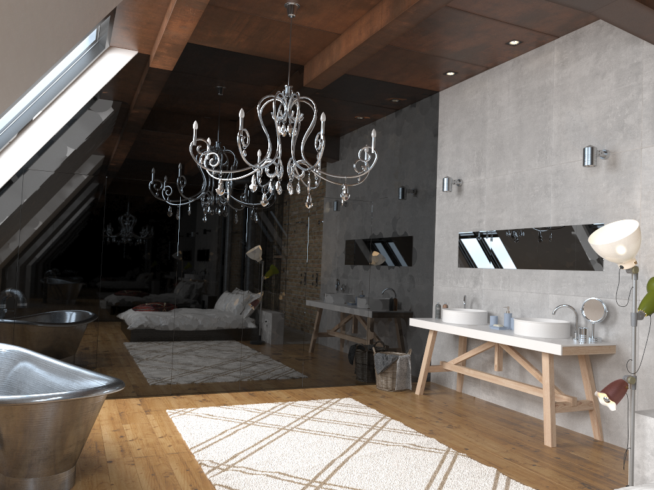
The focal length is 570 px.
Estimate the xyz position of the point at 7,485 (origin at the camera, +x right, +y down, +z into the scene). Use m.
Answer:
(-1.65, 1.24, 2.93)

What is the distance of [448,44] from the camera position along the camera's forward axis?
5249mm

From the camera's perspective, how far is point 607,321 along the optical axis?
4.39 m

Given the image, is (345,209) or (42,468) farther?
(345,209)

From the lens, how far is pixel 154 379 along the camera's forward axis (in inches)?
206

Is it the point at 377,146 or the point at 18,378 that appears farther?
the point at 377,146

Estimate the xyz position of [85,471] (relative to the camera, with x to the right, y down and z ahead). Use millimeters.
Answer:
(-1424, 1337, 3345)

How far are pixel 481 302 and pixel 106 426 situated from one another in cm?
364

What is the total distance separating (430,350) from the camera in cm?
571

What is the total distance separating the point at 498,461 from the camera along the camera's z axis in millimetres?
3799

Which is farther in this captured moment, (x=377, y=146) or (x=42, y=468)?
(x=377, y=146)

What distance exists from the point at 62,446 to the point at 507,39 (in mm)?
4673

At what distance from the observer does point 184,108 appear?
540cm

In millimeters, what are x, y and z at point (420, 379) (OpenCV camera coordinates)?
(951, 1366, 5756)

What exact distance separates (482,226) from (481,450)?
2465mm

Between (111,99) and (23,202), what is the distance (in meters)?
1.19

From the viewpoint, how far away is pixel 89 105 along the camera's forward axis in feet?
16.6

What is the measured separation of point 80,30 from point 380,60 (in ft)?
10.6

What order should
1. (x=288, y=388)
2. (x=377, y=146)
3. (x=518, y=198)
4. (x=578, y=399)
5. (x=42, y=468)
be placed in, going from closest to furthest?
(x=42, y=468), (x=578, y=399), (x=518, y=198), (x=288, y=388), (x=377, y=146)

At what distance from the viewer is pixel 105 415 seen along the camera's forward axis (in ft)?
14.9

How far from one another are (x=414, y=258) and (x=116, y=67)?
143 inches

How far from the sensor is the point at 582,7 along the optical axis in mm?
3806

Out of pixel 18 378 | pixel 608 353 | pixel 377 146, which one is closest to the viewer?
pixel 18 378
